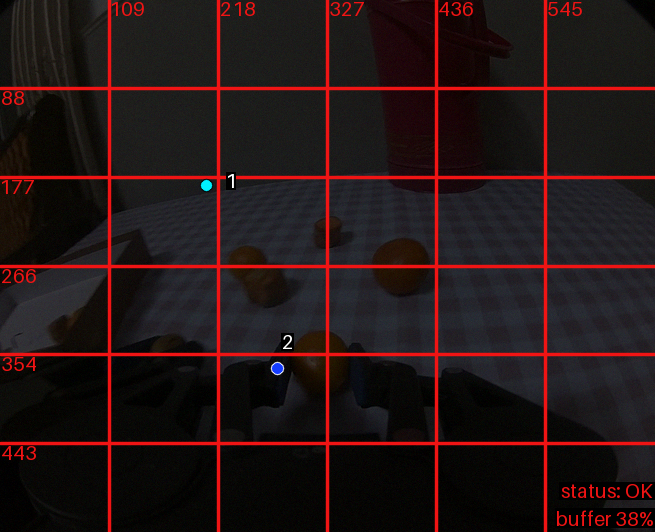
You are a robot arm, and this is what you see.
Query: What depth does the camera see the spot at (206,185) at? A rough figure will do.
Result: 612 millimeters
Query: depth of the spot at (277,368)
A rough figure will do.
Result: 109 millimeters
